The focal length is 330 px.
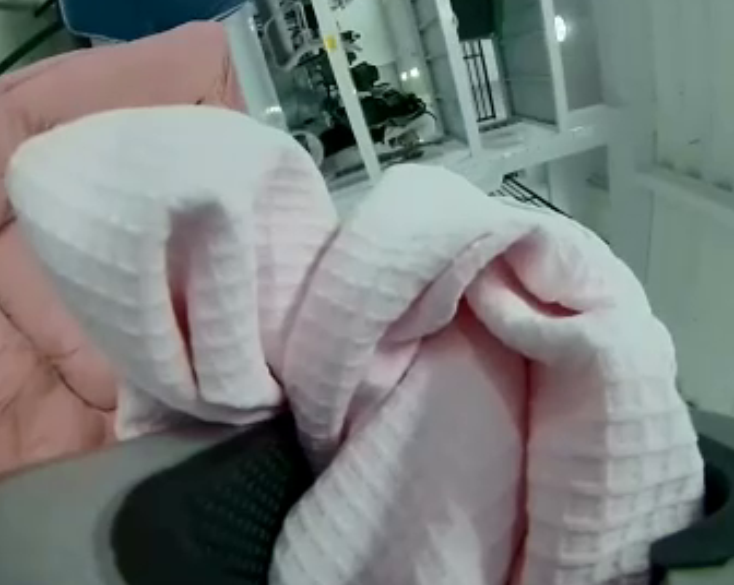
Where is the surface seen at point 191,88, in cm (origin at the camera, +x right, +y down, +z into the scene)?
(-29.2, -30.0, 45.7)

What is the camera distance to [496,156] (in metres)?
1.18

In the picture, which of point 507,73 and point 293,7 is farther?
point 293,7

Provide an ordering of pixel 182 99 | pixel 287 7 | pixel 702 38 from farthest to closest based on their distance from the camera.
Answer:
pixel 287 7 → pixel 702 38 → pixel 182 99

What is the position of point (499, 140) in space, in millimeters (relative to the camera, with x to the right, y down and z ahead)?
(575, -693, 1308)

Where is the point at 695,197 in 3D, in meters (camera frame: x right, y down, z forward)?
(1.786, -0.492, 1.183)

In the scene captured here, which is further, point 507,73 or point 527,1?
point 507,73

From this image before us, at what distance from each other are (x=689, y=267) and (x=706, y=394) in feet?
3.76

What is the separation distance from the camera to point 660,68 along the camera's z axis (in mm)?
1173

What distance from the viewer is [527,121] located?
54.68 inches

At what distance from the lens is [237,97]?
0.53 metres

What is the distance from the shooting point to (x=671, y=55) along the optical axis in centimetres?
104.9

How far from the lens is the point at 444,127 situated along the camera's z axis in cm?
159.2

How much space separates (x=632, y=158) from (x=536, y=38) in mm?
1265

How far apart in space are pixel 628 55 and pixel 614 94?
10.71 inches

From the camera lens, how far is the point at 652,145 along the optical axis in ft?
4.96

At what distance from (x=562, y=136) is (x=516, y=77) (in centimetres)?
46.8

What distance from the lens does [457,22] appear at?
0.94 metres

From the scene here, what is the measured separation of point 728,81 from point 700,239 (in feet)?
3.41

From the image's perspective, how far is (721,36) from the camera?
688mm

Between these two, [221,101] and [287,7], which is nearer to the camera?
[221,101]

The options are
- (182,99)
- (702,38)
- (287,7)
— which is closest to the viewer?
(182,99)

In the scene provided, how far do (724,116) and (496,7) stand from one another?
1393 mm
